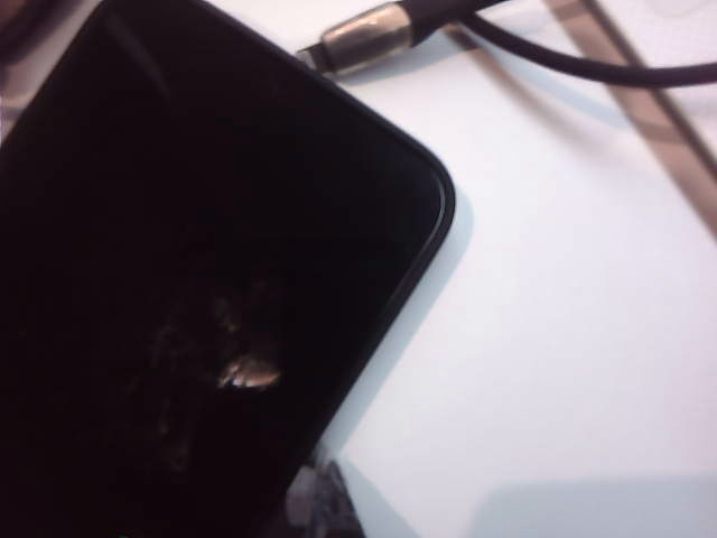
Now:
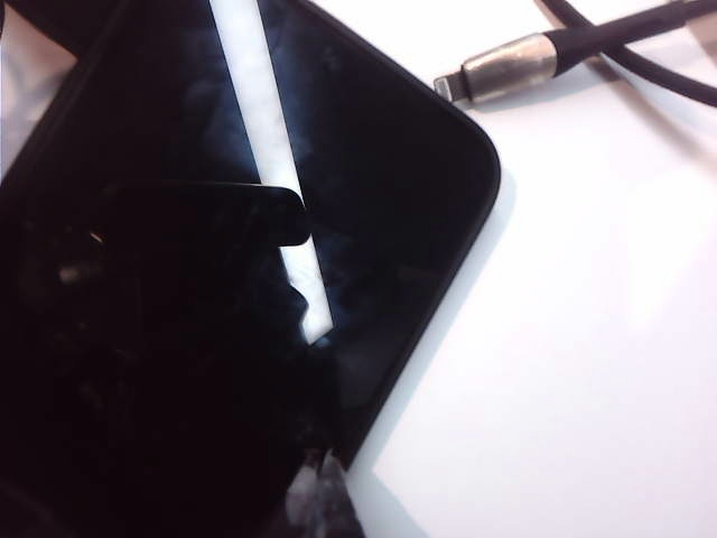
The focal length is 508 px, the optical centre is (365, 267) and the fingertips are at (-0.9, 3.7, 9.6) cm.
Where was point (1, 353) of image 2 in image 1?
out of view
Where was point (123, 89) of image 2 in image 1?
out of view
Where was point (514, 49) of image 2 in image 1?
[370, 19]
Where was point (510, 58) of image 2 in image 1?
[367, 29]
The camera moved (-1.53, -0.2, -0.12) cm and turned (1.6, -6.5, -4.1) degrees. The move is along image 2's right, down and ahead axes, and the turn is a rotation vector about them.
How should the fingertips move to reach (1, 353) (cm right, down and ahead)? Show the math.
Match in image 1: out of view, so can't triangulate
Depth by eye ≈ 11.0 cm
Right of the camera = (x - centre x) × depth / focal length = (1 - 365) × 11.0 / 508 = -7.9 cm
Down from the camera = (y - centre y) × depth / focal length = (353 - 267) × 11.0 / 508 = 1.9 cm
Offset = (right, down, depth) - fingertips = (-7.9, 1.9, 11.0) - (-0.9, 3.7, 9.6) = (-7.0, -1.8, 1.4) cm
Between the fingers? no
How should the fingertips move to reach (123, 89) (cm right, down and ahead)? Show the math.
Match in image 1: out of view, so can't triangulate
Depth by eye ≈ 11.7 cm
Right of the camera = (x - centre x) × depth / focal length = (123 - 365) × 11.7 / 508 = -5.6 cm
Down from the camera = (y - centre y) × depth / focal length = (89 - 267) × 11.7 / 508 = -4.1 cm
Offset = (right, down, depth) - fingertips = (-5.6, -4.1, 11.7) - (-0.9, 3.7, 9.6) = (-4.7, -7.8, 2.1) cm
Between the fingers? no
